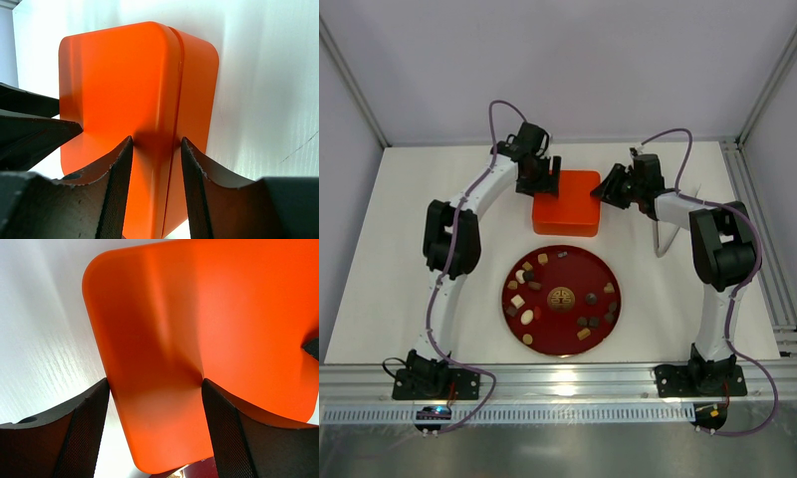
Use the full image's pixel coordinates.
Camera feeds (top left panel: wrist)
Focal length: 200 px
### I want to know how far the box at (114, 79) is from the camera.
15.4 cm

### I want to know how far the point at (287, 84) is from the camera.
13.7 cm

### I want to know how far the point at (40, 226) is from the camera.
3.8 cm

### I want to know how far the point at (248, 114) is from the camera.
15.7 cm

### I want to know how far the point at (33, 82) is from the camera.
52.3 cm

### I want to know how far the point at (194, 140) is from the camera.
16.1 cm

